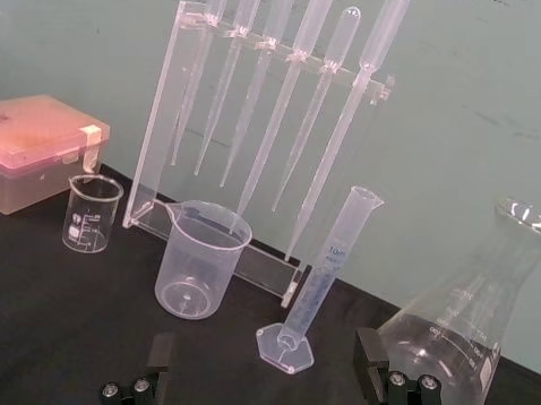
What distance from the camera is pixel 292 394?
0.291 metres

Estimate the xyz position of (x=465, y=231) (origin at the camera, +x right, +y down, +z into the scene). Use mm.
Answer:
(267, 39, 632)

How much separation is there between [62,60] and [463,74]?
2.014 ft

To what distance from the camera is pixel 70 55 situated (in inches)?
28.05

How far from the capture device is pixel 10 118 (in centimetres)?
35.6

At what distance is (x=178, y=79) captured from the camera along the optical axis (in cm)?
33.0

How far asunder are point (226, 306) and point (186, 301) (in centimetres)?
4.4

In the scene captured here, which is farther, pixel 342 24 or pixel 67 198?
pixel 67 198

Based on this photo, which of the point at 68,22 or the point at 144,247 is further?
the point at 68,22

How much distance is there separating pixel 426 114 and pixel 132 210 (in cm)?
40.4

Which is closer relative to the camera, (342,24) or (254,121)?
(342,24)

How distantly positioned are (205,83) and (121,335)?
472 millimetres

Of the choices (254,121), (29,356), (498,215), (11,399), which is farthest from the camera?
(254,121)

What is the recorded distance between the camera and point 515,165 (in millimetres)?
584

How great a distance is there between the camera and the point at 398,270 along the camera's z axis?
68.2 centimetres

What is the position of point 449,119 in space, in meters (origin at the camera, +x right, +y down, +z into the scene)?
(0.229, -0.107, 0.584)

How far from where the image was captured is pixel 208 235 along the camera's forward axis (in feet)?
1.047

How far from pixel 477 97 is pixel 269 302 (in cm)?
39.1

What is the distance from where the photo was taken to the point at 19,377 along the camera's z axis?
23.0cm

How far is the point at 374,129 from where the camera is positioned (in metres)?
0.616

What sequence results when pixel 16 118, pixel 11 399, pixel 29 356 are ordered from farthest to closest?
1. pixel 16 118
2. pixel 29 356
3. pixel 11 399

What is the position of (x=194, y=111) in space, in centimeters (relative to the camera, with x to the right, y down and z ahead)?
(-12.1, -14.3, 69.1)

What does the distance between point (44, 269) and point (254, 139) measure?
1.336 ft
